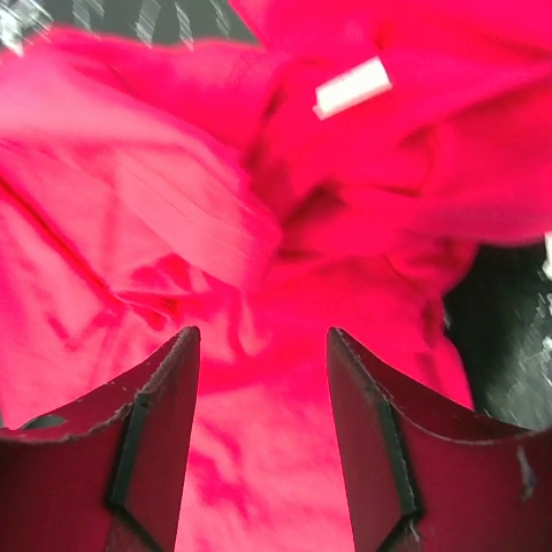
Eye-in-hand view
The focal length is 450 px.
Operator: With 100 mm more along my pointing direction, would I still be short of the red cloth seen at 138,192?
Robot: No
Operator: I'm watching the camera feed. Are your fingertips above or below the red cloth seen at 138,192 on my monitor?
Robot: Below
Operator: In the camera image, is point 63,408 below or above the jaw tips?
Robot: Below
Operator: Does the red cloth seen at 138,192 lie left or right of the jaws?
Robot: left
